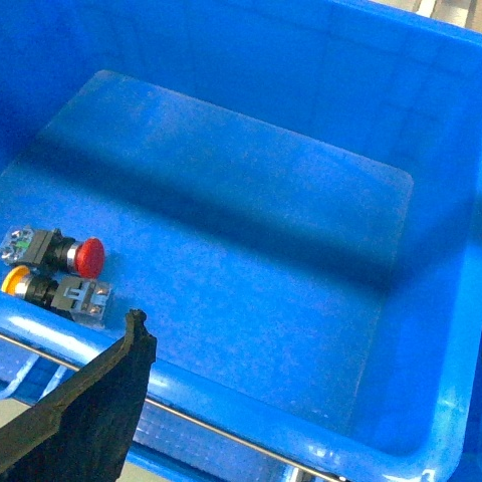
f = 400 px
Is the gripper's aim off the blue box located at (256, 242) by no more than 2 inches? Reply YES or NO.

NO

From the jaws, how far left or right is the red button located at (60, 252) (inches)?

7.8 inches to the left

I need the distance between the fingertips and the yellow button located at (52, 292). Answer in inches.

11.2 inches

